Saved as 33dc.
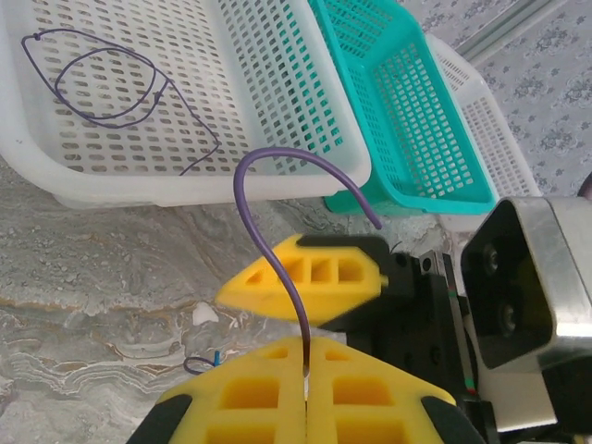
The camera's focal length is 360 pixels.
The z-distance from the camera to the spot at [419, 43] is 568 mm.
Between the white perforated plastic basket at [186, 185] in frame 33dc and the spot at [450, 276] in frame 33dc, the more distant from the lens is the white perforated plastic basket at [186, 185] in frame 33dc.
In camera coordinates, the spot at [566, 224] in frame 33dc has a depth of 93 mm.
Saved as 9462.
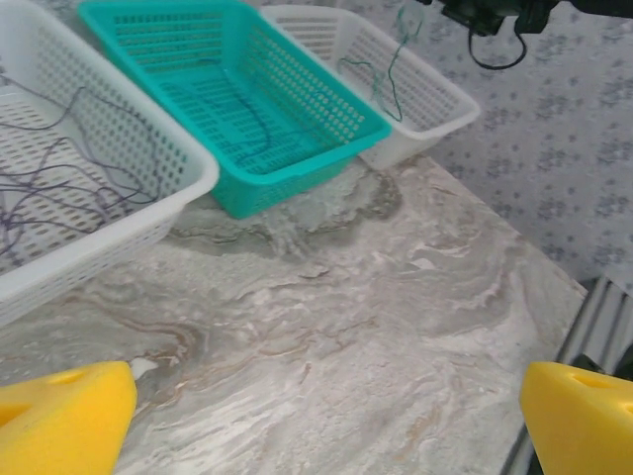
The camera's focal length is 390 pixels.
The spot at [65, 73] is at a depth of 426 mm.
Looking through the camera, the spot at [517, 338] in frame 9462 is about 500 mm away.
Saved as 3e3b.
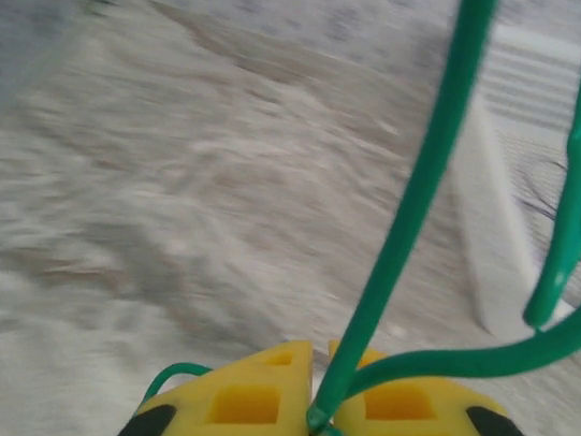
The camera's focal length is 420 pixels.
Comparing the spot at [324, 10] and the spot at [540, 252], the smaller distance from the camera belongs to the spot at [540, 252].
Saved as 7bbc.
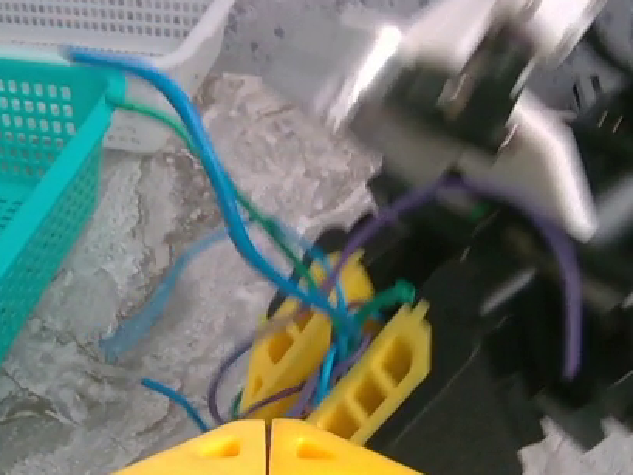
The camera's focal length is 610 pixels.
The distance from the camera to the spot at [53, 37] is 648 mm.
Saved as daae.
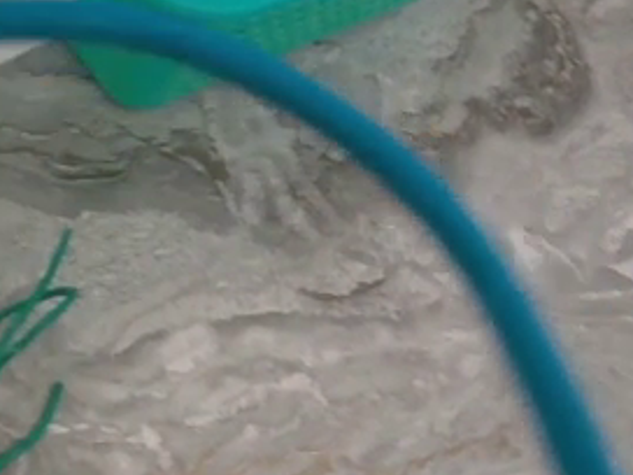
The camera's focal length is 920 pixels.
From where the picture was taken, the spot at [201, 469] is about 310 mm away.
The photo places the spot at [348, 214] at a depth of 391 mm.
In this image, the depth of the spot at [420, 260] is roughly 395 mm.
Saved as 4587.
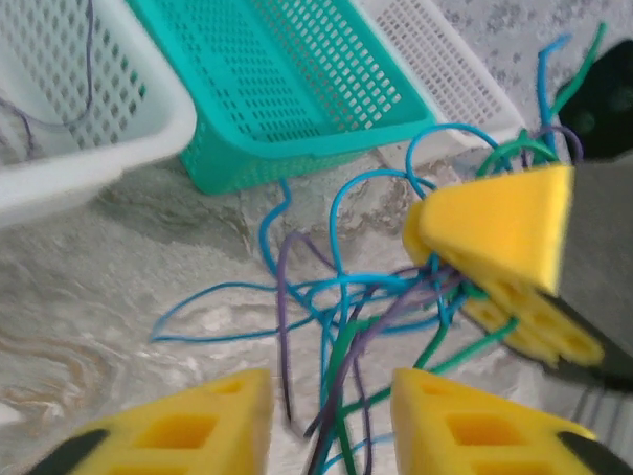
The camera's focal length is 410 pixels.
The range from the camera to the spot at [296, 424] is 287 mm.
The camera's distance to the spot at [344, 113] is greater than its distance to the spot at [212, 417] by 395 mm.
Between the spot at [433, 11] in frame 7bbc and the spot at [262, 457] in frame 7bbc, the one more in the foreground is the spot at [262, 457] in frame 7bbc.
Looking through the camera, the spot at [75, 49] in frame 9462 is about 405 mm away.
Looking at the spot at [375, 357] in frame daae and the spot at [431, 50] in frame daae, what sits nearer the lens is the spot at [375, 357] in frame daae.
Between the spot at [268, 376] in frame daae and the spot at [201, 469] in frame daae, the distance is 45 mm.
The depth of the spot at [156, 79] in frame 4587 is 237 mm.
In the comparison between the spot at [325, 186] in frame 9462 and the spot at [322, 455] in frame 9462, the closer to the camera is the spot at [322, 455] in frame 9462.
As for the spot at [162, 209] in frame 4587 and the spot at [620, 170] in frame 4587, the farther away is the spot at [162, 209] in frame 4587.
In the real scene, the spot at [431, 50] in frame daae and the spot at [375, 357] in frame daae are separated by 183 mm, point to point.
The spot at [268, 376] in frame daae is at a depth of 338 mm.
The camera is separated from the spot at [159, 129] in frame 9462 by 379 mm.
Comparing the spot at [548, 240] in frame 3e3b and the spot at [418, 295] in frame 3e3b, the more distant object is the spot at [548, 240] in frame 3e3b.
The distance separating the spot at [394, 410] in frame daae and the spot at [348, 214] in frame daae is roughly 87 mm.
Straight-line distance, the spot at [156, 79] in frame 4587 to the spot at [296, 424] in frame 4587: 241 mm.
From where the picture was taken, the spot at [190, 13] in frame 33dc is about 401 mm away.
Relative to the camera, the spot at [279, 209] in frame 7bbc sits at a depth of 470 mm.
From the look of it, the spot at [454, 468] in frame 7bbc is 160 mm from the camera.
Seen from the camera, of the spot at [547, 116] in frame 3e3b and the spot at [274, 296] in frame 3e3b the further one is the spot at [547, 116] in frame 3e3b.
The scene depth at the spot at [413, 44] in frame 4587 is 651 mm.
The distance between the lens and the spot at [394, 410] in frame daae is 351 mm.
